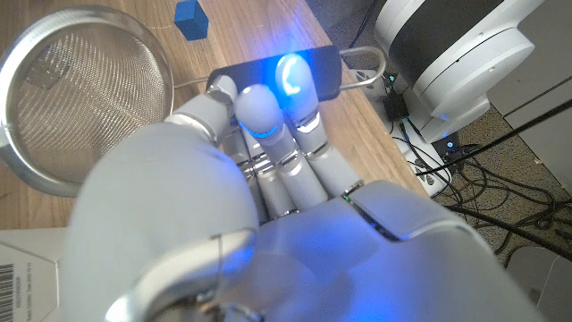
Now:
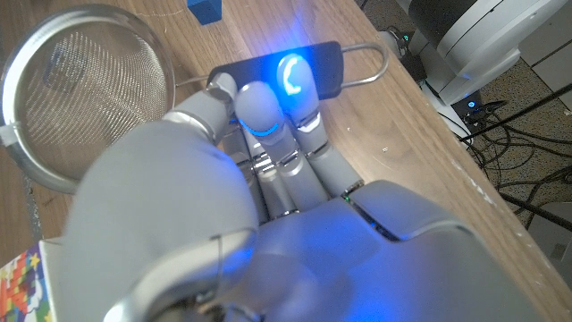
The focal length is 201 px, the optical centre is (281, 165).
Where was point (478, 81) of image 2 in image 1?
[454, 123]
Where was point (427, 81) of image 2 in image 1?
[410, 119]
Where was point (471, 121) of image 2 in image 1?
[449, 160]
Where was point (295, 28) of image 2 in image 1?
[272, 52]
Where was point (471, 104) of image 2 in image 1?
[449, 144]
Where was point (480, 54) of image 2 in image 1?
[450, 97]
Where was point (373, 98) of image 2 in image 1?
[337, 122]
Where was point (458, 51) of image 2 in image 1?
[431, 92]
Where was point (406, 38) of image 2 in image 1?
[391, 78]
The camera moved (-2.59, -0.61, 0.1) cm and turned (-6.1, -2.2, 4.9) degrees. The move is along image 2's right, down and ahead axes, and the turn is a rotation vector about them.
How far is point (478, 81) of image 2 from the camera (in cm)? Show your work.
In image 1: (454, 123)
Lens distortion: small, but non-square pixels can throw off triangulation
Estimated depth ≈ 57.1 cm
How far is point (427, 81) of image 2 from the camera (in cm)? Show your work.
In image 1: (410, 119)
Lens distortion: small, but non-square pixels can throw off triangulation
Estimated depth ≈ 71.1 cm
